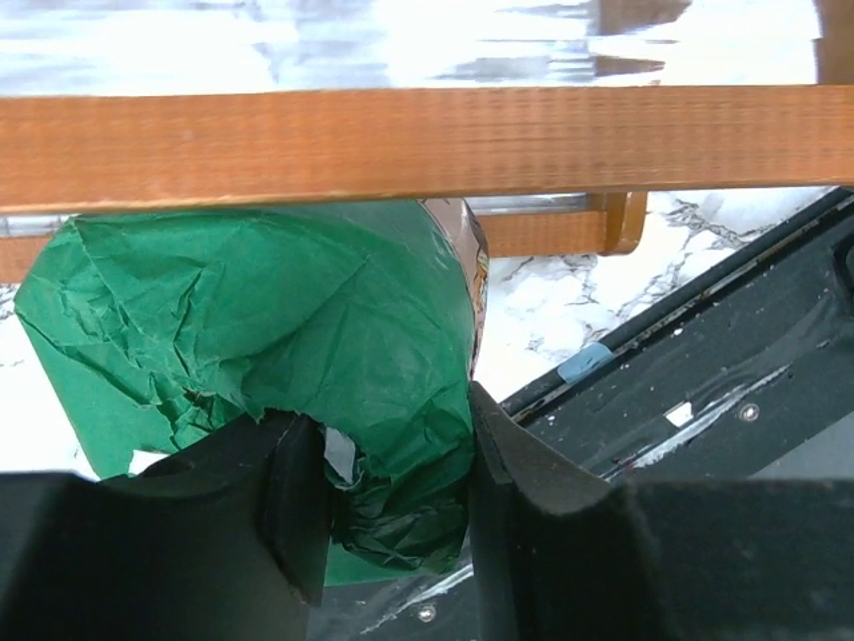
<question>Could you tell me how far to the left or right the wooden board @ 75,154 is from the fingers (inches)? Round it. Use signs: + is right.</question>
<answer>-2</answer>
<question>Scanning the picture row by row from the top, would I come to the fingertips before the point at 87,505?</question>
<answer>yes</answer>
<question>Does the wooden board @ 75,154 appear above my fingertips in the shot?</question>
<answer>yes</answer>
